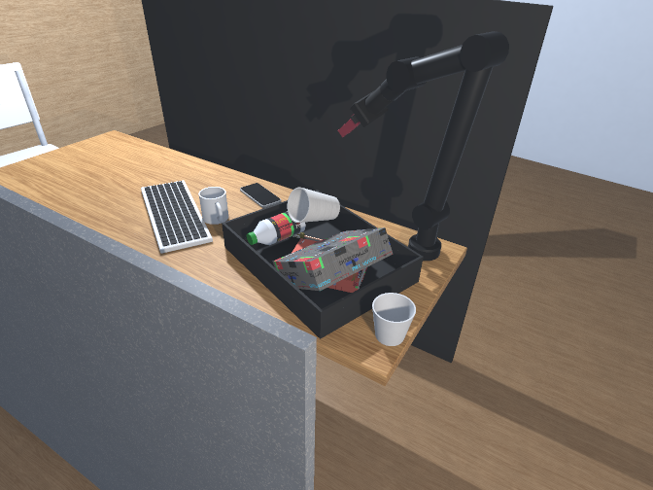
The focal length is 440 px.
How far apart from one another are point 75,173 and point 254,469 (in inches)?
48.50

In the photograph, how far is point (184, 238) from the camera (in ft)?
3.749

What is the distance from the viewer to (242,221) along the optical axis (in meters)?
1.132

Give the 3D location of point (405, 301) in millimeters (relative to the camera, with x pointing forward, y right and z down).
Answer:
(887, 161, 116)

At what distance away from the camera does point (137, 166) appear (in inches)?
59.70

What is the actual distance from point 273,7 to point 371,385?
4.476ft

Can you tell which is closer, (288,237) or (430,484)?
(288,237)

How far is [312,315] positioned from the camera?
0.883 metres

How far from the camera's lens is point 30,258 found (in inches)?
27.02

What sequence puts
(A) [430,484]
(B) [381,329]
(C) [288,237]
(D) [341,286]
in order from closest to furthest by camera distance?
(B) [381,329], (D) [341,286], (C) [288,237], (A) [430,484]

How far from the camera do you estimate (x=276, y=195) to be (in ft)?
4.516

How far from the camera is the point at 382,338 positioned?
87.4cm

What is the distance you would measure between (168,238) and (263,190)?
35.6 centimetres

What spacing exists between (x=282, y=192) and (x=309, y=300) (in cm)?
60.3

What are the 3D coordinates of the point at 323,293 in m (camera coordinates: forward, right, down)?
(1.003, -0.007, 0.110)

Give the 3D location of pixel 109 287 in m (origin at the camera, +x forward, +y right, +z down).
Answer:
(0.583, -0.283, 0.055)

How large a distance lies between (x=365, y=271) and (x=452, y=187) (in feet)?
1.654

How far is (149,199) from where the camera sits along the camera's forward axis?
130.1cm

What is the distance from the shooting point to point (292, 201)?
112.1 cm

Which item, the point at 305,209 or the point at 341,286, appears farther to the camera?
the point at 305,209

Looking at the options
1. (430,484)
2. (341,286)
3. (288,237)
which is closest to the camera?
(341,286)

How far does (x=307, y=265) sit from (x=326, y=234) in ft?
1.073
